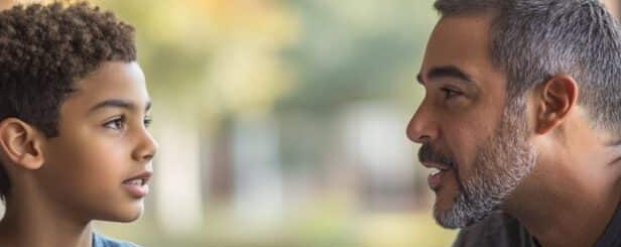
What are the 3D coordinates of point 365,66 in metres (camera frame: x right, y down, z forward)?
(0.88, -0.92, 17.54)

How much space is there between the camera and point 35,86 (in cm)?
176

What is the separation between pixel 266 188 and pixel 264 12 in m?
7.71

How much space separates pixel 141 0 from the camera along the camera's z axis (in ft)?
34.3

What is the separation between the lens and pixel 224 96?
1283cm

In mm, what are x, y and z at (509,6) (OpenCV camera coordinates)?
(332, -195, 1827)

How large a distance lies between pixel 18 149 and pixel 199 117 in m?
11.5

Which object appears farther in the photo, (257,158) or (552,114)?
(257,158)

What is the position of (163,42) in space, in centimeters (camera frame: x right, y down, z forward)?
(-159, -88, 1192)

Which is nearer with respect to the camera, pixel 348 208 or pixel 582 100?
pixel 582 100

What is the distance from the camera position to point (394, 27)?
17.0 m

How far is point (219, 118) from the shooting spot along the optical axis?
16303 mm

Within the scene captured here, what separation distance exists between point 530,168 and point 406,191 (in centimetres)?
1657

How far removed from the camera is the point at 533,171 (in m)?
1.80

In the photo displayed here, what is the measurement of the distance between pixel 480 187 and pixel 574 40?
0.29 m

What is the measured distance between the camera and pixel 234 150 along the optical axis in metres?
19.0

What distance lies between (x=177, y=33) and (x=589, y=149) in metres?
9.75

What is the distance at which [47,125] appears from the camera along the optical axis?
1.76m

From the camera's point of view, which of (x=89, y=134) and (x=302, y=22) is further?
(x=302, y=22)

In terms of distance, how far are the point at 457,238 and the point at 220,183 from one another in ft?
55.9

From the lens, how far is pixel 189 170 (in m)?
17.2
